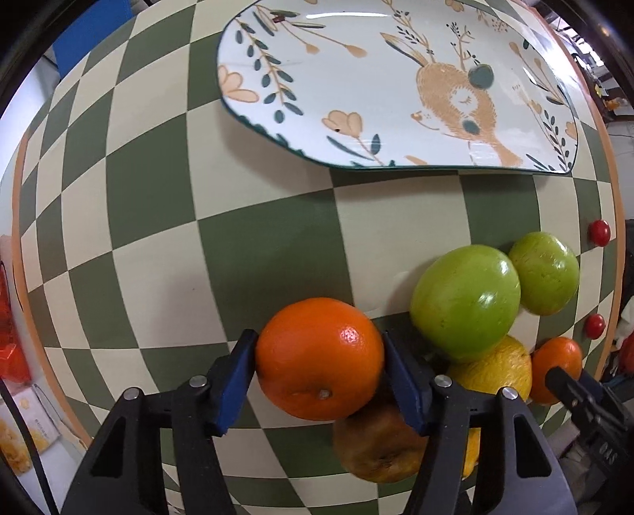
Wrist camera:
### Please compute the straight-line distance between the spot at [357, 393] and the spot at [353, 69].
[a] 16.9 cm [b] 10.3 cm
[a] 16.9 cm

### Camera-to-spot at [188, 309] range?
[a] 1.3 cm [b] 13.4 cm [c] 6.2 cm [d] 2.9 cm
[b] 13.4 cm

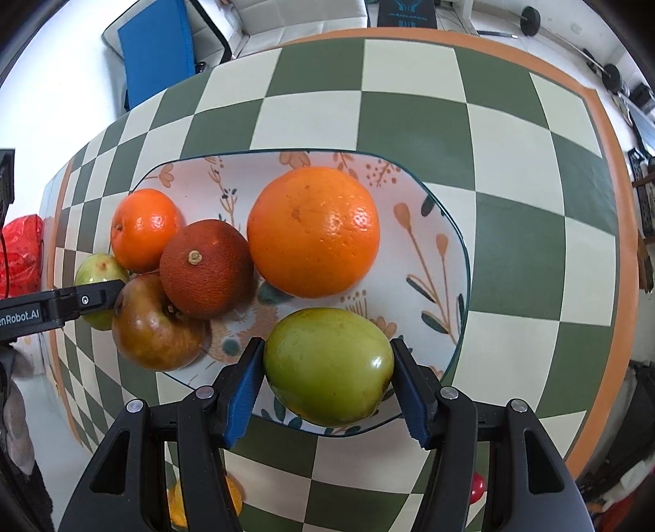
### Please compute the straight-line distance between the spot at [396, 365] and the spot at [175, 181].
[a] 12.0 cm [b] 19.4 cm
[b] 19.4 cm

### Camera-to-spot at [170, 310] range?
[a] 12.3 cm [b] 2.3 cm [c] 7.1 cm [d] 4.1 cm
[a] 12.3 cm

